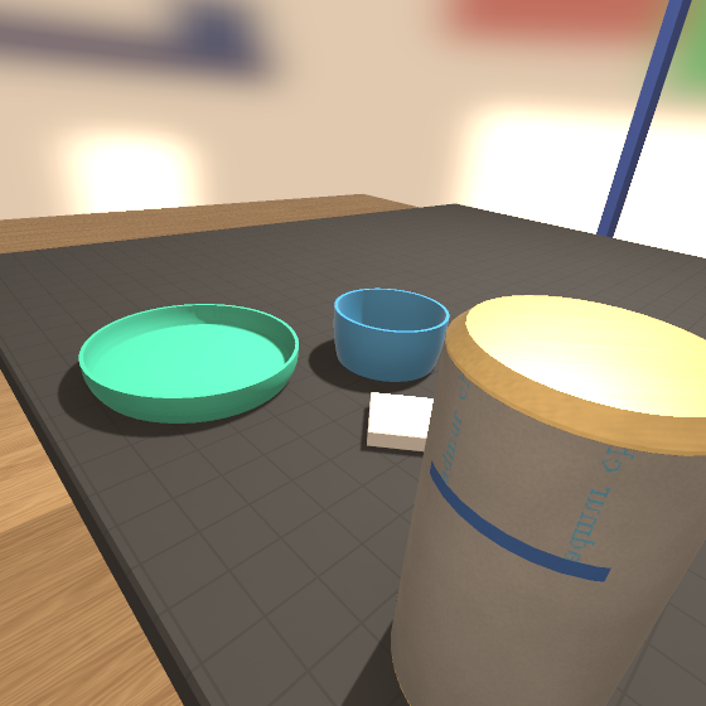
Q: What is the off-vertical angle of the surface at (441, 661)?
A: 0 deg
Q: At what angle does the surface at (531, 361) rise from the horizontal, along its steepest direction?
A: 0 deg
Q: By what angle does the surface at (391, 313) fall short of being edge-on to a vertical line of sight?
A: 5 deg
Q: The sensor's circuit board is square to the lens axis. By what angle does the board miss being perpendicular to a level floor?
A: 27 deg
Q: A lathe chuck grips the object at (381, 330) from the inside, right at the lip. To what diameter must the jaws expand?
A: 7.8 cm
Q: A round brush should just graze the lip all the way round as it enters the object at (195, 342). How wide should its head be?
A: 13.1 cm
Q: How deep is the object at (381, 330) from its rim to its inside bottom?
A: 3.8 cm
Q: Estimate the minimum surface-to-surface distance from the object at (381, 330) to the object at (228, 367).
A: 2.7 cm
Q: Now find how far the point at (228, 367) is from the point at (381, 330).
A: 10.5 cm
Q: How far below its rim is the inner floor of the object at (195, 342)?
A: 1.5 cm
